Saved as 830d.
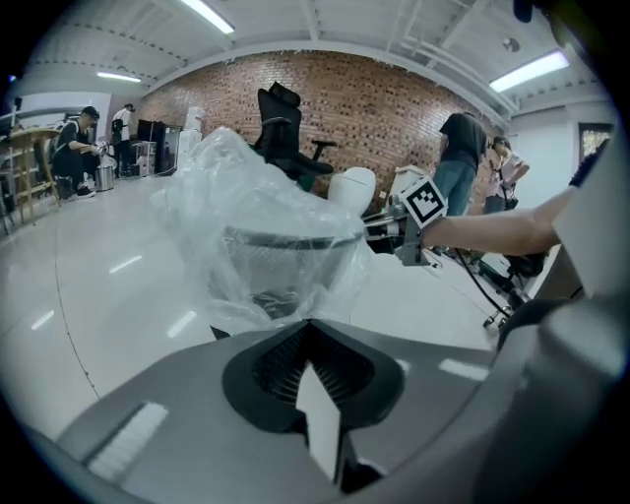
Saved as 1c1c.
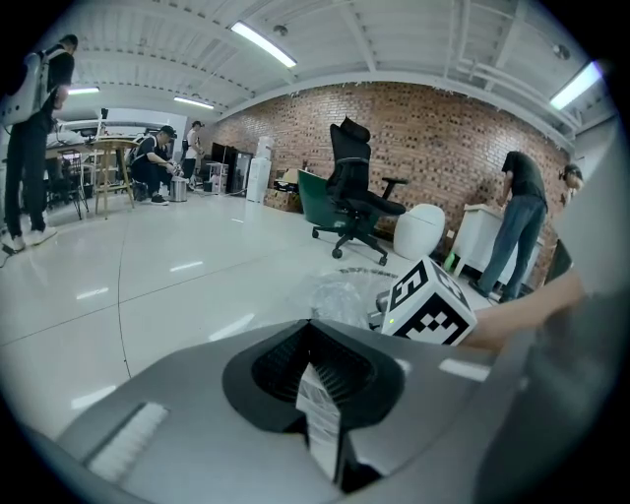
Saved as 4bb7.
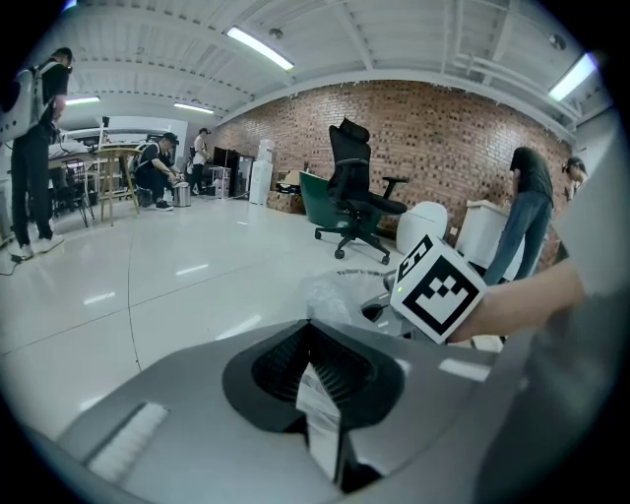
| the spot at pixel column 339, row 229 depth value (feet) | 4 |
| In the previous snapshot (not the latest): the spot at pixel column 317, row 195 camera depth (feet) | 6 |
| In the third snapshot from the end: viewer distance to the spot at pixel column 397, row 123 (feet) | 5 |
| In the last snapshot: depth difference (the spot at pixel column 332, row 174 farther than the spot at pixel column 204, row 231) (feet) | 4 |
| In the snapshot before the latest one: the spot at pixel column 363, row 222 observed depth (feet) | 4 |
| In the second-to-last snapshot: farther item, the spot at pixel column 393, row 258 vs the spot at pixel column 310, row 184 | spot at pixel column 310, row 184 |
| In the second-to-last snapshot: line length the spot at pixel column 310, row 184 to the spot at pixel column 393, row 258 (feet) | 4 |
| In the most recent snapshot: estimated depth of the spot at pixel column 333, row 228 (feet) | 4 |
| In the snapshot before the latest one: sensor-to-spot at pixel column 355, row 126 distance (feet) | 4 |
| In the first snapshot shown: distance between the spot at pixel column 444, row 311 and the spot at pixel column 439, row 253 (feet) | 4 |
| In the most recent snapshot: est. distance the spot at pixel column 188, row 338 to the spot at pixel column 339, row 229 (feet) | 4 |
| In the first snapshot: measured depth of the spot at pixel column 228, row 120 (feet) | 6 |
